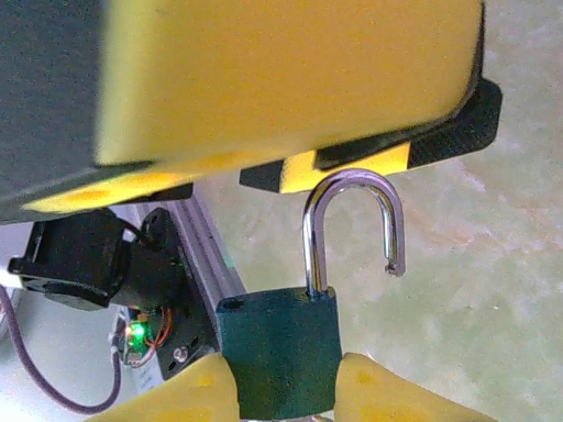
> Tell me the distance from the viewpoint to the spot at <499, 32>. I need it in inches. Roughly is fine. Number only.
12
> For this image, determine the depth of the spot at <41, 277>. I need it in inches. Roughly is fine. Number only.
13
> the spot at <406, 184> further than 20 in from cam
no
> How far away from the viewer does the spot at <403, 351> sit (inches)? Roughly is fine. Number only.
11
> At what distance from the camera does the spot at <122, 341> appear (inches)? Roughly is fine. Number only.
18
